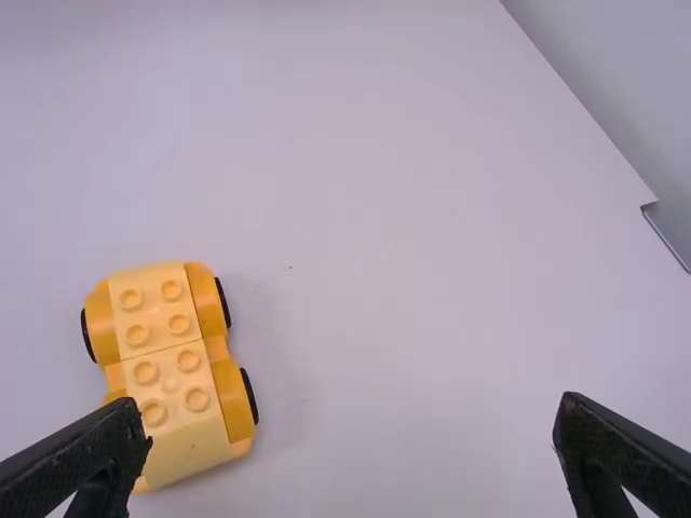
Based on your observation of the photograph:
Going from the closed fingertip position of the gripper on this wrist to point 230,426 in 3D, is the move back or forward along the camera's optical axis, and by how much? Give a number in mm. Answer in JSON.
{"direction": "forward", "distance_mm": 76}

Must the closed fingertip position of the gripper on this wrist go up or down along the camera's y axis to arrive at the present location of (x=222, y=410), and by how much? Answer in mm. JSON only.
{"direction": "down", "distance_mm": 24}

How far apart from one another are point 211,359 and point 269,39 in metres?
0.270

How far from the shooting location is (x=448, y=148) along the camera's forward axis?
12.80 inches

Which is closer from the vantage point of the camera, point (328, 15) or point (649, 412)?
point (649, 412)

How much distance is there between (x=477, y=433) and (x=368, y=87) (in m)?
0.263

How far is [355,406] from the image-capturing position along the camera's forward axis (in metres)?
0.216

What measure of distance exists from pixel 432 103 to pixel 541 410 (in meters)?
0.245

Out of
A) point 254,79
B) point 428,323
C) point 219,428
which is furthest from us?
point 254,79

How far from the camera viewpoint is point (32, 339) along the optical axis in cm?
19.7

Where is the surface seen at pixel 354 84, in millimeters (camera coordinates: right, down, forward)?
(6, -143, 335)

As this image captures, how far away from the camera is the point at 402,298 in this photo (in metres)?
0.253

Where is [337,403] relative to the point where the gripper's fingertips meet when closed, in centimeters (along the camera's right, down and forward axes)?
(-0.5, 3.6, 12.0)

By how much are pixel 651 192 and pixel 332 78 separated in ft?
0.945

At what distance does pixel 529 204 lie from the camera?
1.037ft

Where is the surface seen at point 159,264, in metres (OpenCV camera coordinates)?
(-0.085, 0.000, 0.192)

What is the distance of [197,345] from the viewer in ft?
0.570

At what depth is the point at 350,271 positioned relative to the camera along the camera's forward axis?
254 millimetres

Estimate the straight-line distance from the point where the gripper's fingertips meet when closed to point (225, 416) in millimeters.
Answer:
94

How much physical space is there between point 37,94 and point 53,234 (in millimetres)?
106

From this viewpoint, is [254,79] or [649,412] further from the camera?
[254,79]

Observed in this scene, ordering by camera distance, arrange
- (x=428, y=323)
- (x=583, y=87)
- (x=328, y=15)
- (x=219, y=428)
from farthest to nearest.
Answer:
(x=583, y=87) > (x=328, y=15) > (x=428, y=323) > (x=219, y=428)

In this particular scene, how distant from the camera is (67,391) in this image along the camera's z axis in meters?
0.190

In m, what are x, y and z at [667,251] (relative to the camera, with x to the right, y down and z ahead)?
(0.251, -0.009, 0.328)

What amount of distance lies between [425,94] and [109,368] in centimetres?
30.3

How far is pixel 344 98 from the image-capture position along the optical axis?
12.80 inches

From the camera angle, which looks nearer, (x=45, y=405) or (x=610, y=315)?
(x=45, y=405)
